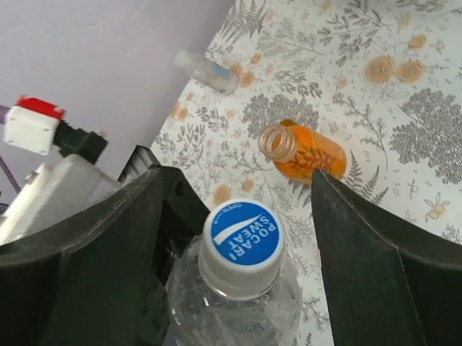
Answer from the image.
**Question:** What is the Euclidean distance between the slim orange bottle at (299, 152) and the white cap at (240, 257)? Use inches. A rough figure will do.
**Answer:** 12 inches

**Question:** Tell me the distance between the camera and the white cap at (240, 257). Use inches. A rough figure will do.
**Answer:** 5 inches

